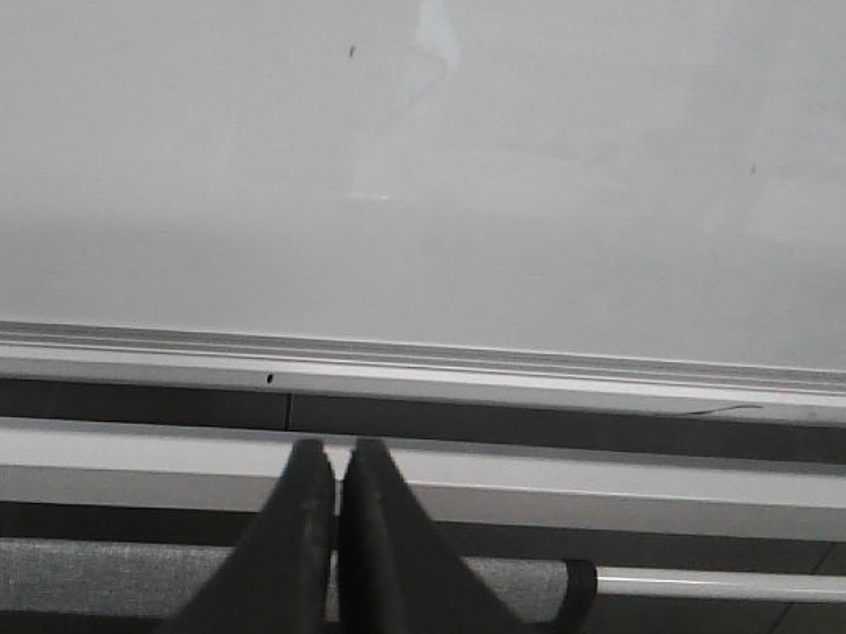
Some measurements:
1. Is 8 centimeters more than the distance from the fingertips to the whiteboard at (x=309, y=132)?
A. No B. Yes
A
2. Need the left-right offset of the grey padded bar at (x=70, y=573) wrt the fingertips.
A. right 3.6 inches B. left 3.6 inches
B
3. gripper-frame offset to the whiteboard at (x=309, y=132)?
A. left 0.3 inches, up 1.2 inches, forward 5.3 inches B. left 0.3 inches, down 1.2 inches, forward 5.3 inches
A
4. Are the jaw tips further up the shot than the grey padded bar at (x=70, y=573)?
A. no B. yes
B
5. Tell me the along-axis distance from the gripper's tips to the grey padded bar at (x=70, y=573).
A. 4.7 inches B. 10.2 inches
A
